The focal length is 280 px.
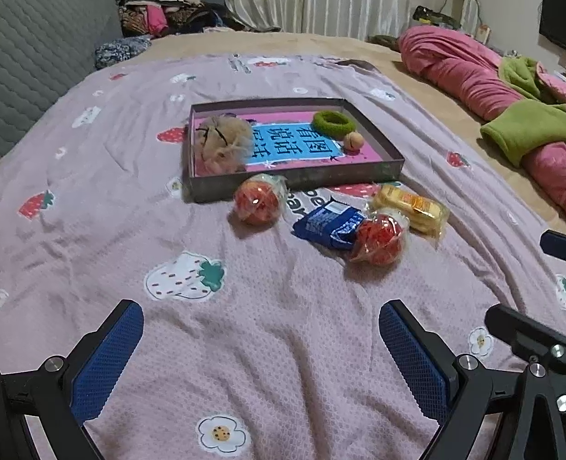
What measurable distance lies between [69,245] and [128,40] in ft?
4.40

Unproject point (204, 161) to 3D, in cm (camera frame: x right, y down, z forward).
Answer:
(-10.2, -8.9, 35.6)

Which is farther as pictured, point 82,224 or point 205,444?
point 82,224

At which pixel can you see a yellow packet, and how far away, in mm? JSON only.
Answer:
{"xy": [411, 204], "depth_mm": 304}

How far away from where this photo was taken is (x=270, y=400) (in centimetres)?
17.8

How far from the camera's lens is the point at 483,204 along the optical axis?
36.4 cm

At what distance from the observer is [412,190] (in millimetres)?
383

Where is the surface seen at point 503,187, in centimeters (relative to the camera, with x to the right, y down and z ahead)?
(42.2, -7.5, 41.6)

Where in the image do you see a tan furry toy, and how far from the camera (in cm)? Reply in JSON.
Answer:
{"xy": [223, 140], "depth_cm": 35.8}

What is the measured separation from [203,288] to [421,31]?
115.4cm

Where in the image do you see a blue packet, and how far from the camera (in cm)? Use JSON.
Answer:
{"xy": [328, 225], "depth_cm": 28.6}

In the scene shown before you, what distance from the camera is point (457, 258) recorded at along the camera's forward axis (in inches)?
11.23

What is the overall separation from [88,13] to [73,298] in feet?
4.39

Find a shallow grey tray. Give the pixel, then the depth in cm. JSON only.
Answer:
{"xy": [301, 181], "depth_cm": 36.1}

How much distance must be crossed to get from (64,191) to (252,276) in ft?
0.95

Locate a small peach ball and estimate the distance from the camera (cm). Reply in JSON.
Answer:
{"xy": [352, 141], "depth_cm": 41.8}

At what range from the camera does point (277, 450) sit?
15.3 cm

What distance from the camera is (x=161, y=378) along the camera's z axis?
17.7cm

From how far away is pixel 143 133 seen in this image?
43.2 cm

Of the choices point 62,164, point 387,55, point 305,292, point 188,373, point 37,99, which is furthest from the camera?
point 387,55

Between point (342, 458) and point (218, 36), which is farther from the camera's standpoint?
point (218, 36)

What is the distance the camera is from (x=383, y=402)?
6.86 inches

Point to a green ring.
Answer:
[333, 122]
